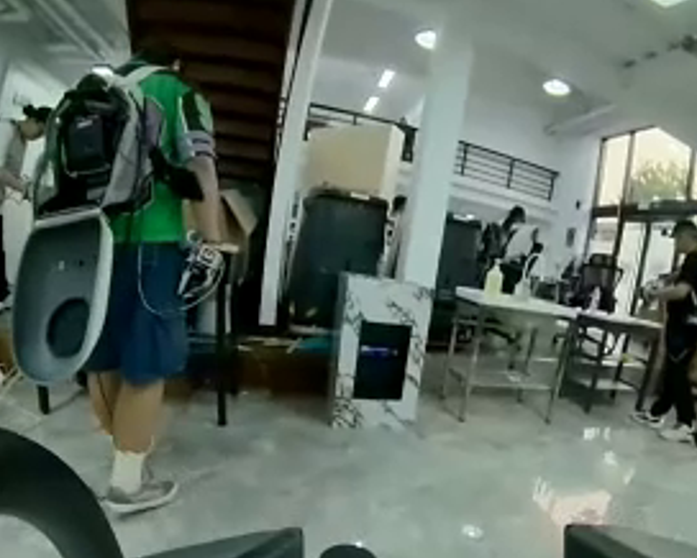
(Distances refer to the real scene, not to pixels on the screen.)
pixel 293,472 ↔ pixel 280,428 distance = 0.42 m
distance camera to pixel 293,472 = 1.52 m
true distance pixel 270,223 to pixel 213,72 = 1.64 m
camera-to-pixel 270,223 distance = 2.56 m
